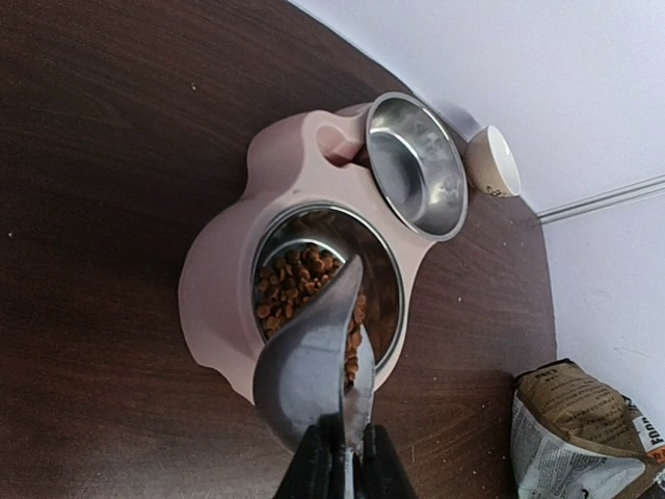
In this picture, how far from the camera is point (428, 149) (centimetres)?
33.8 centimetres.

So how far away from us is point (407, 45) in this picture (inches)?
16.1 inches.

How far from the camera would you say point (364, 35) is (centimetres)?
About 39.7 centimetres.

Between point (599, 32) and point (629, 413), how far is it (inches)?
Roughly 20.4 inches.

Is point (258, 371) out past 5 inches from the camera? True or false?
false

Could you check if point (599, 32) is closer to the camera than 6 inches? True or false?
false

